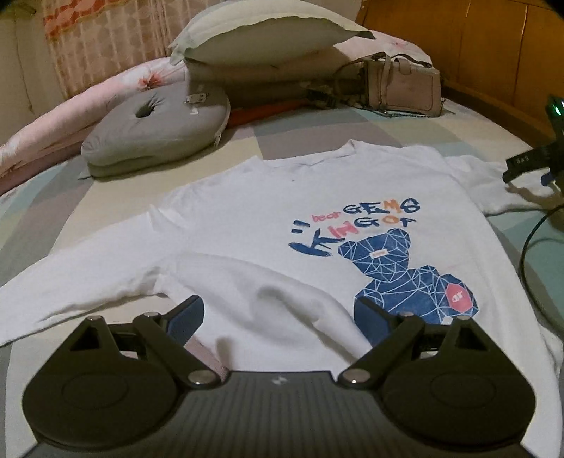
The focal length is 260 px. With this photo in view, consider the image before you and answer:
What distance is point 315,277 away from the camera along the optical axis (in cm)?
21.4

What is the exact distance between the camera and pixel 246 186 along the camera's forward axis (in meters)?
0.328

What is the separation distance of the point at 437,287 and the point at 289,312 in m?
0.123

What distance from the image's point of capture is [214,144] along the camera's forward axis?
452 mm

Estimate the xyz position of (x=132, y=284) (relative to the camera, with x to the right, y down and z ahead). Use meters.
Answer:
(-0.138, 0.044, 0.219)

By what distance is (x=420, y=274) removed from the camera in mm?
199

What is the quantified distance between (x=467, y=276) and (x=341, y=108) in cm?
51.1

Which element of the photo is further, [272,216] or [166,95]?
[166,95]

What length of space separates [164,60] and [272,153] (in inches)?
19.14

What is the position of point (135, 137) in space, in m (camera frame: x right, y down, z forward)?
(-0.247, -0.172, 0.381)

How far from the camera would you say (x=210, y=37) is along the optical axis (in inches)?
14.45

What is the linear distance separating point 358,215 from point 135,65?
233.4 cm

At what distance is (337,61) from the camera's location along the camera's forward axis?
577 mm

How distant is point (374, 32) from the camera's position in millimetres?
661

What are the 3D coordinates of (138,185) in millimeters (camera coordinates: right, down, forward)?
(-230, -86, 381)

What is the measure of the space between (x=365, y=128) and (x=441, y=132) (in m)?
0.178

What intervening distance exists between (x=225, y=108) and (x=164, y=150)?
161mm

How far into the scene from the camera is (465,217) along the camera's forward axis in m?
0.229

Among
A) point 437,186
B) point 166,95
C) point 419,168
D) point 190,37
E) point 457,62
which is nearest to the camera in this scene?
point 437,186

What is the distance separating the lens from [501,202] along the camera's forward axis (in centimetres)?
25.2

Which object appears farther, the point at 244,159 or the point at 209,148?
the point at 209,148

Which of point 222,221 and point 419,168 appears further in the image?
point 419,168

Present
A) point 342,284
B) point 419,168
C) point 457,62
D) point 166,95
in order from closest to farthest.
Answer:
point 342,284
point 419,168
point 166,95
point 457,62
